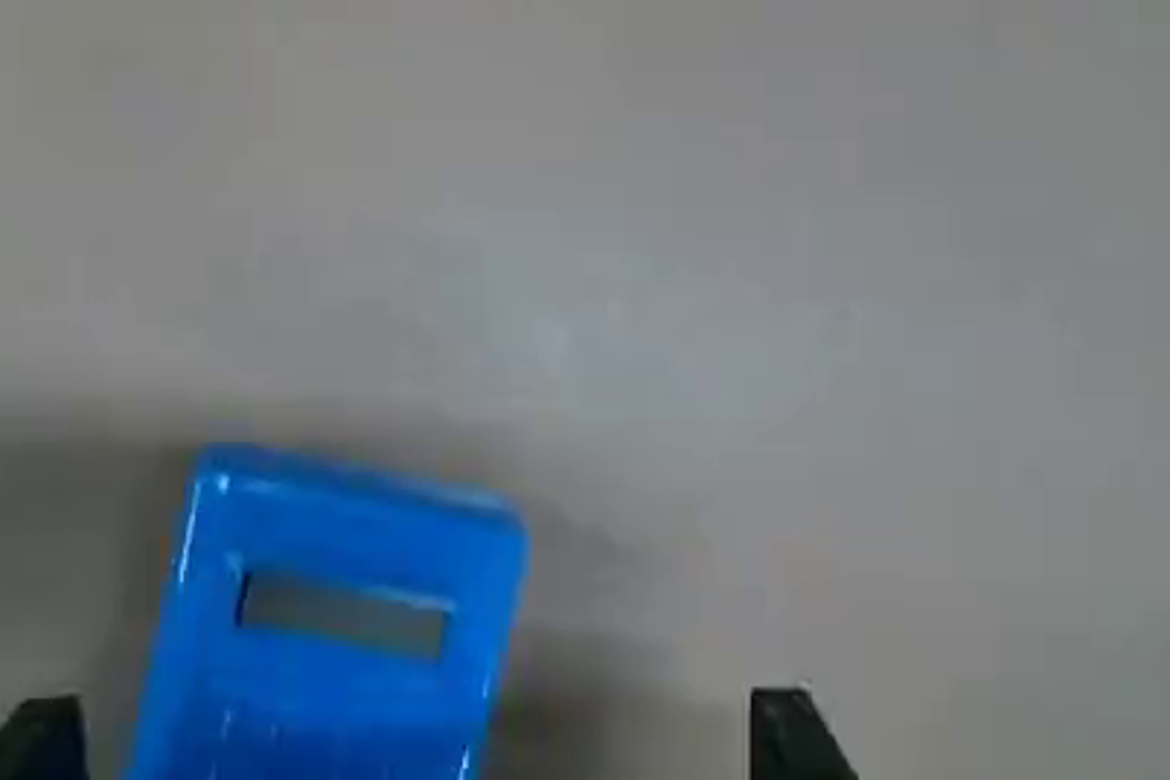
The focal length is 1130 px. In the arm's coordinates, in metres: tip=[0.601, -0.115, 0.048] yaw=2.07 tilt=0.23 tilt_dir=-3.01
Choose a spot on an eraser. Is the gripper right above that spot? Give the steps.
Eraser: at (307, 755)
Going straight down, the gripper lands at: (427, 691)
Error right in the image ~ -0.017 m
Error up in the image ~ -0.008 m
Image right, in the arm's axes = (cos(yaw), sin(yaw)) = (cos(2.07), sin(2.07)) = (-0.479, 0.878)
Image up, in the arm's axes = (-sin(yaw), cos(yaw)) = (-0.878, -0.479)
Move = error right * image right + error up * image up = -0.017 * (-0.479, 0.878) + (-0.008) * (-0.878, -0.479) = (0.015, -0.011) m
New position = tip + move = (0.601, -0.115) + (0.015, -0.011) = (0.616, -0.126) m
Length of the move = sqrt(0.015**2 + (-0.011)**2) = 0.019 m
Lined up (within 0.02 m)? 0.019 < 0.02, so yes
